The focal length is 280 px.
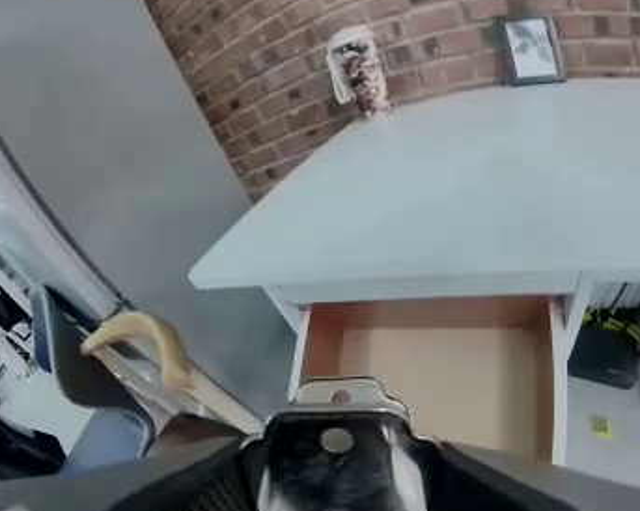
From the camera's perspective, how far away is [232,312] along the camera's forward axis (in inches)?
28.91

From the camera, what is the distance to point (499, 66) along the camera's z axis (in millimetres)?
474

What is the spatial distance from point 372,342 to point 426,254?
0.867 feet

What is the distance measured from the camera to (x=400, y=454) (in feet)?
0.234

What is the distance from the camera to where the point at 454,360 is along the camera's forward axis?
0.313 meters

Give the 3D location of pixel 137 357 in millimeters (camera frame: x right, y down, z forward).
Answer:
(-376, 192, 498)

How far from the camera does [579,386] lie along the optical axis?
0.553 metres

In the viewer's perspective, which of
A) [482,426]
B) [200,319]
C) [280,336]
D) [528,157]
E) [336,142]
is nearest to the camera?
[528,157]

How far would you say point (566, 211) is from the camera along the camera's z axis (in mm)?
132

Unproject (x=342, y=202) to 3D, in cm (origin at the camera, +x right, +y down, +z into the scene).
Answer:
(2.0, -4.9, 25.7)

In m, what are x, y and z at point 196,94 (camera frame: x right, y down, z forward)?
(-0.358, -0.477, 0.764)

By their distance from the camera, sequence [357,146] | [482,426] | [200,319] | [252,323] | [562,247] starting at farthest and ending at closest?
[252,323], [200,319], [357,146], [482,426], [562,247]

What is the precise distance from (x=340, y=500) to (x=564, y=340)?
247mm

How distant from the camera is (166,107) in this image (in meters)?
0.628

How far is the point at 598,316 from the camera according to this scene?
63.9 cm

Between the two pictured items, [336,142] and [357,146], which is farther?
[336,142]

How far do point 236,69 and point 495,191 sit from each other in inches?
29.70

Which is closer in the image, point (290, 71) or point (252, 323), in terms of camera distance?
point (290, 71)

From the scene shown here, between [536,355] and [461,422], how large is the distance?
0.122 m

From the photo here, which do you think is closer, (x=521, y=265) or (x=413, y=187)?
(x=521, y=265)

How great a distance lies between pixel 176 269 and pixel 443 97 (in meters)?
0.685

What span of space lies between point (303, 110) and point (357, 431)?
2.486 feet

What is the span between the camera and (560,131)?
0.728 feet
